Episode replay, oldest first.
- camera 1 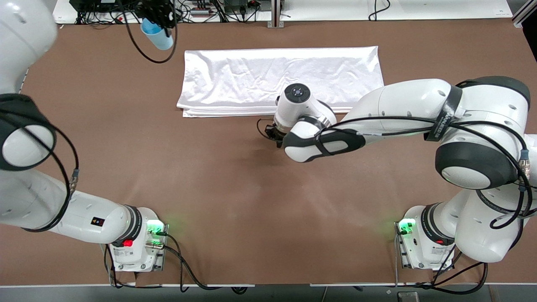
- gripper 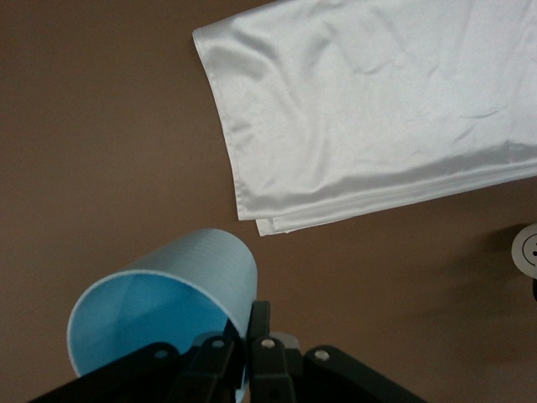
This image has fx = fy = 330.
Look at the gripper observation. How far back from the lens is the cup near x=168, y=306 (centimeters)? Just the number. 19.3
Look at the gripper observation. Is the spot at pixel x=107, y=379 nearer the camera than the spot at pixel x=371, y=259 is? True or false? True
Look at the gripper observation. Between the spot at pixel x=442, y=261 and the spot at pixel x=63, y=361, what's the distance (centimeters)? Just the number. 76.8
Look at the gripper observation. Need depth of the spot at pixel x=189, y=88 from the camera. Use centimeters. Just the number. 53.5
